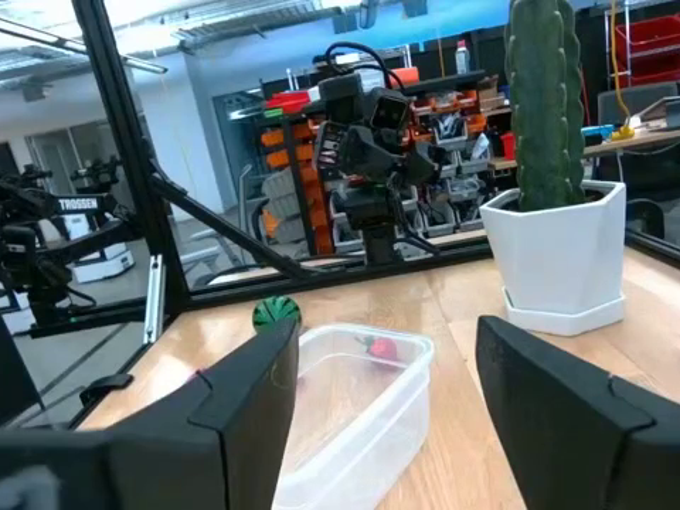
how far away is the surface at (x=40, y=55) from the camera in this shot 4.74 m from the camera.
What's the length of the vector from the surface at (x=588, y=149) to the surface at (x=364, y=320)? Looks like 2.14 m.
Less than 1 m between the lens and the surface at (x=588, y=149)? (Y/N) N
What's the z-distance of the surface at (x=364, y=320) from the camera? Looks like 0.60 m.
Measure the straight-line distance from the surface at (x=87, y=166) to the surface at (x=220, y=108). Best guess: 1.58 m.
What's the distance to the surface at (x=218, y=41) from the camera position? It's about 5.23 m away.
distance from camera to the surface at (x=220, y=108)? Depth: 5.27 m.
distance from camera to the surface at (x=428, y=165)? Estimated at 0.59 m.
